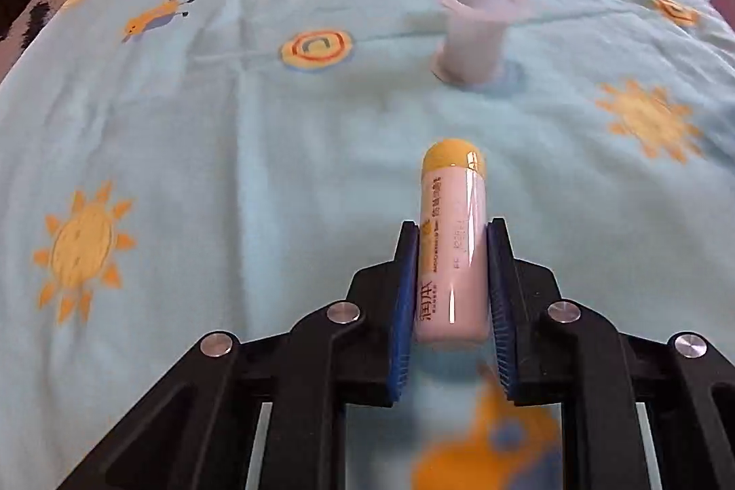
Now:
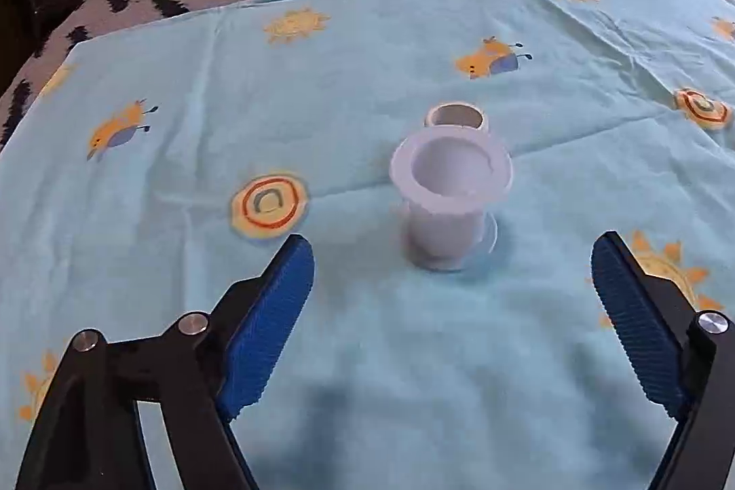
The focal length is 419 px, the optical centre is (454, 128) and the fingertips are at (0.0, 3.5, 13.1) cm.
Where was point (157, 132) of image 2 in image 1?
[196, 16]
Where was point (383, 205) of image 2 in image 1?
[418, 49]
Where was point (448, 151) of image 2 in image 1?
out of view
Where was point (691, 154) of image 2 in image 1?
[669, 38]
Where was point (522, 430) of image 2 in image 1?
[559, 201]
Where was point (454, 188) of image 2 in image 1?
[489, 8]
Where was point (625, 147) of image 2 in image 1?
[614, 27]
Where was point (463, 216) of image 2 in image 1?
[498, 25]
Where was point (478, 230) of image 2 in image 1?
[501, 60]
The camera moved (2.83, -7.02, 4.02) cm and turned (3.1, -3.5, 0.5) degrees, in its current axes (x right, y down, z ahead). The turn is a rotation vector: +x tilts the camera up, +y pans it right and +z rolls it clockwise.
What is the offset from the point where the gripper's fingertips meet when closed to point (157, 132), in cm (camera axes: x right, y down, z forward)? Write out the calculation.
In image 1: (196, 16)
Lens distortion: too large to triangulate
Depth ≈ 23.5 cm
Right of the camera ≈ -20.4 cm
Down from the camera ≈ 0.3 cm
Offset = (right, down, depth) - fingertips = (-20.4, 0.3, 23.5) - (0.0, 3.5, 13.1) = (-20.4, -3.2, 10.4) cm
Would the fingertips close on that exact spot? no
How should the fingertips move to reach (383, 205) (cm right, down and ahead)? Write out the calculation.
In image 1: (418, 49)
Lens distortion: small
With the camera's turn undone = (418, 49) rotated by (-3.1, 3.5, -0.5) degrees = (443, 73)
Shift in y = 73 - 205 = -132 px
Pixels from centre = 73 - 128 = -55 px
Depth = (focal length * move down - pixels from centre * move ahead) / shift = (419 * (-7.02) - (-55) * 4.02) / (-132) = (-2941.38 - (-221.1)) / (-132) = -2720.28 / (-132) = 20.6 cm
Right of the camera = (x - centre x) * depth / focal length = (383 - 454) * 20.6 / 419 = -3.5 cm
Down from the camera = (y - centre y) * depth / focal length = (205 - 128) * 20.6 / 419 = 3.8 cm
Offset = (right, down, depth) - fingertips = (-3.5, 3.8, 20.6) - (0.0, 3.5, 13.1) = (-3.5, 0.3, 7.5) cm
Would the fingertips close on that exact spot? no
